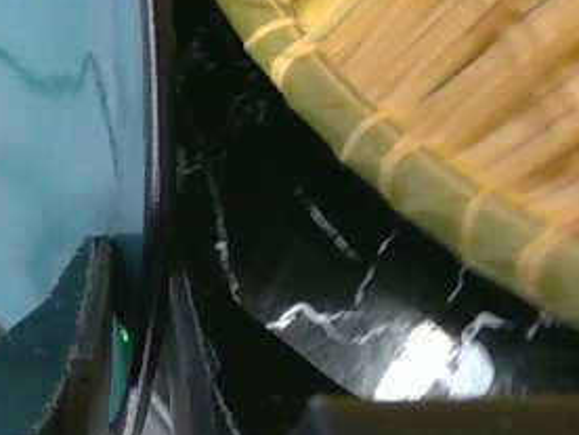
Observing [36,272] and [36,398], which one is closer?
[36,398]

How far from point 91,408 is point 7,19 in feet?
0.32

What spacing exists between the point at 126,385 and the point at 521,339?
0.201 ft

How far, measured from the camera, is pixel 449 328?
132mm

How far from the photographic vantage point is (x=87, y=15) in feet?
0.43

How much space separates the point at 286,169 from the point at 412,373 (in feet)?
0.13

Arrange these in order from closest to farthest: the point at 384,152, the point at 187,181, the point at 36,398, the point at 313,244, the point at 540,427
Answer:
the point at 540,427 < the point at 36,398 < the point at 384,152 < the point at 313,244 < the point at 187,181

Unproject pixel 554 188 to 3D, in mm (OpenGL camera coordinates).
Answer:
(25, 3, -84)

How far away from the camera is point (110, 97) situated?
0.13m

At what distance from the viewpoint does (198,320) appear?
103 mm

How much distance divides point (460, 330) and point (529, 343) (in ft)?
0.04

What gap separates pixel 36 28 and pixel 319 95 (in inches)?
2.75

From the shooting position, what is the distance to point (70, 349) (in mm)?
92

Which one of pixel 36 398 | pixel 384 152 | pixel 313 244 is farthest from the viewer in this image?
pixel 313 244

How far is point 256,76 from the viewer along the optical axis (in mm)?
144

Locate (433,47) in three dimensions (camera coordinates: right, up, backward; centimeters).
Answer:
(1.5, 1.8, -9.0)

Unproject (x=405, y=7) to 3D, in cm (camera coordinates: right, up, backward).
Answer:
(1.2, 2.3, -9.1)

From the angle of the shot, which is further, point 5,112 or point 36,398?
point 5,112

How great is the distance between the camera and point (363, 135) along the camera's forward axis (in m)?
0.10

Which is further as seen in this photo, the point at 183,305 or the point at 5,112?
the point at 5,112

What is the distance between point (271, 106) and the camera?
0.14m

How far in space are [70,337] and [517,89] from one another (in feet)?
0.18

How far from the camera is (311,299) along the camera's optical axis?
15.2 cm
